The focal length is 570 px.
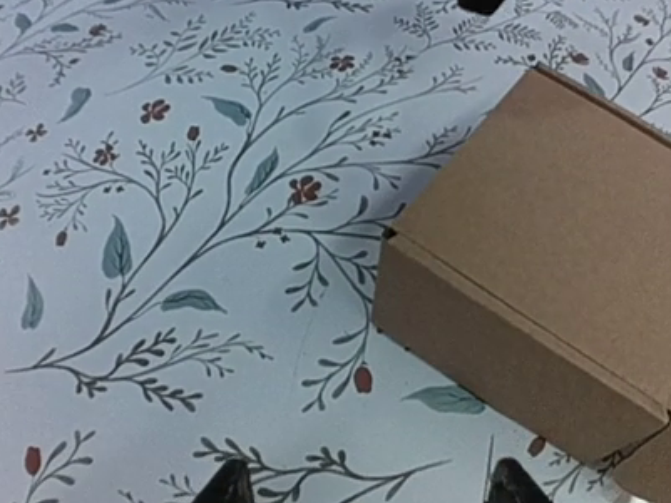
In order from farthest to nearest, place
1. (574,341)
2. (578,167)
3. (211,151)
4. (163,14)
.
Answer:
(163,14), (211,151), (578,167), (574,341)

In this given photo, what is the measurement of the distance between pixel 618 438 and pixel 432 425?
6.8 centimetres

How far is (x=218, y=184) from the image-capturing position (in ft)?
0.845

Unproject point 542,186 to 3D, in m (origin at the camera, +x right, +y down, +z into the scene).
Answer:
(0.069, -0.021, 0.181)

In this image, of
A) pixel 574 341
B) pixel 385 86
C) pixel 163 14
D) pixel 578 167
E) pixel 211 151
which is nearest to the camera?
pixel 574 341

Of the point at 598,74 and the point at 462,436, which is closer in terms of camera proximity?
the point at 462,436

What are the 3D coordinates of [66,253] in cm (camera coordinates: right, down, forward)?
(-12.1, 0.3, 23.8)

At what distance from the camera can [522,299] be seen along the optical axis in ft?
0.525

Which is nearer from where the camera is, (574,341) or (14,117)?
(574,341)

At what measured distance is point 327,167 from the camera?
10.33 inches

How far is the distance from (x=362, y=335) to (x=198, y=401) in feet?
0.223

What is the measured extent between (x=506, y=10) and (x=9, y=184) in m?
0.309

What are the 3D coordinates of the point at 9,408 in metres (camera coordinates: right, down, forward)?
(-0.132, 0.066, 0.201)

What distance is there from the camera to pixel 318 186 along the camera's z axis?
0.257m

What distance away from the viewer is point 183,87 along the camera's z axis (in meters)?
0.291

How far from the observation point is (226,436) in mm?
200

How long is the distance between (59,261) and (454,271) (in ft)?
0.569

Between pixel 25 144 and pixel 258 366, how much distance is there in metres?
0.177

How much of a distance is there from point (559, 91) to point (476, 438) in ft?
0.449

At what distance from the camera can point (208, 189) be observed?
10.08 inches

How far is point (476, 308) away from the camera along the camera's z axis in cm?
16.3

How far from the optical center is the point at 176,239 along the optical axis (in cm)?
24.2
